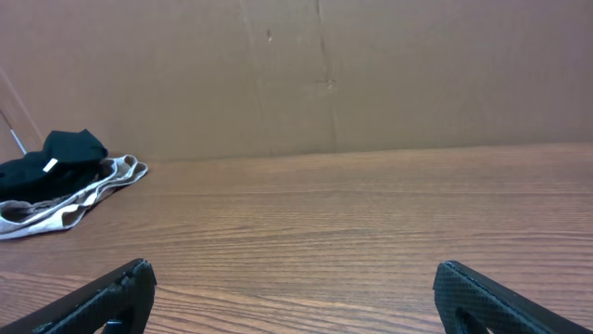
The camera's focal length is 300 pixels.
Point (498,86) sits 52.7 cm from the camera.
Taking depth into account, point (392,281) and point (574,226) are 22.8 cm apart.
The estimated distance from point (122,166) to point (52,46) is 33.5 cm.
